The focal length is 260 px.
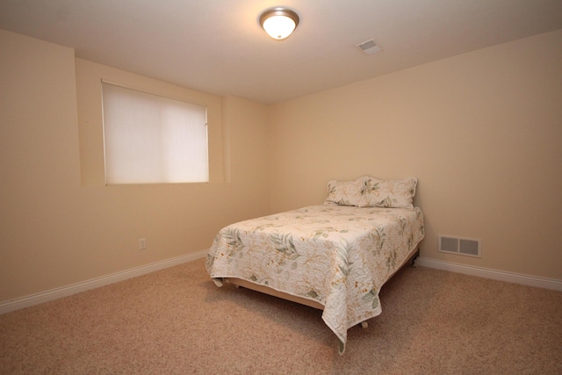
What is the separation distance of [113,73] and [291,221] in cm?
244

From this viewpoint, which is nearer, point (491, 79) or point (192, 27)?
point (192, 27)

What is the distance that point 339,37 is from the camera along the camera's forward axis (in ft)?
7.37

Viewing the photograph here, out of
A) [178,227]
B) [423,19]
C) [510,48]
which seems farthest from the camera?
[178,227]

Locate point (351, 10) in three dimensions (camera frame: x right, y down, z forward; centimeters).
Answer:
(51, -128, 189)

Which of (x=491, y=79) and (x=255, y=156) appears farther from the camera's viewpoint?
(x=255, y=156)

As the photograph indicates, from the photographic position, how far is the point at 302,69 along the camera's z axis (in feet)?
9.57

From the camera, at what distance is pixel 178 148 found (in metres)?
3.35

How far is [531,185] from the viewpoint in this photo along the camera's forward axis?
2365 millimetres

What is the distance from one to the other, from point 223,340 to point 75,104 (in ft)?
7.93

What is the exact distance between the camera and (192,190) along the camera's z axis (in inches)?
132

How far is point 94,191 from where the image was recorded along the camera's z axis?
2527 mm

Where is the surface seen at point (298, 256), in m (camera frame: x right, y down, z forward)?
(0.12, 0.48, 1.80)

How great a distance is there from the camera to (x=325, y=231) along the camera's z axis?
6.07ft

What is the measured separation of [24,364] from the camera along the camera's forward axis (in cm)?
146

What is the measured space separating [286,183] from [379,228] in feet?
7.69

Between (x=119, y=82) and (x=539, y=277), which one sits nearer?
(x=539, y=277)

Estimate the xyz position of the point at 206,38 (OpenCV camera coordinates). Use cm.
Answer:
(-63, -127, 222)

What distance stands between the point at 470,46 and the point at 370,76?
1003 millimetres

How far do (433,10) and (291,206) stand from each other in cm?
293

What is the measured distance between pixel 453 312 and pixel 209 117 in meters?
3.48

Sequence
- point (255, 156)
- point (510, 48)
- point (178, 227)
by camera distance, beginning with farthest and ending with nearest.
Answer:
point (255, 156), point (178, 227), point (510, 48)

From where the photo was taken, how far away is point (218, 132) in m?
3.83
